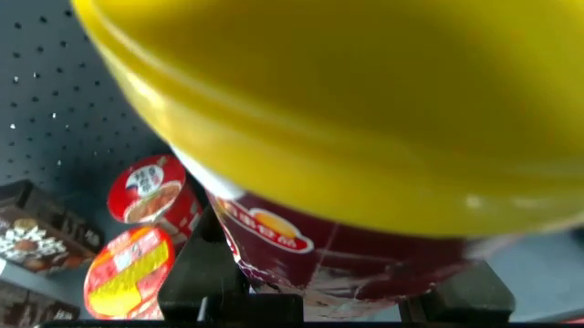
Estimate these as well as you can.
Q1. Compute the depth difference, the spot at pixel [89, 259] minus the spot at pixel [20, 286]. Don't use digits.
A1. one hundred four millimetres

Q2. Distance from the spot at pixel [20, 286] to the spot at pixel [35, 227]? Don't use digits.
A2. sixty-five millimetres

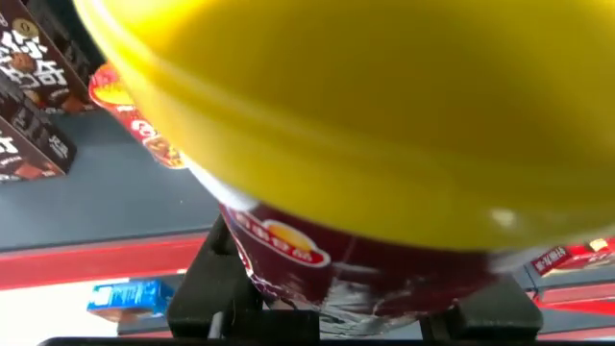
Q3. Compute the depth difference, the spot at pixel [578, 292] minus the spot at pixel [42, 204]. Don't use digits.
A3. three hundred fifty-three millimetres

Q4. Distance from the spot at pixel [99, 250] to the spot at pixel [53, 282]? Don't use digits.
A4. seventy-five millimetres

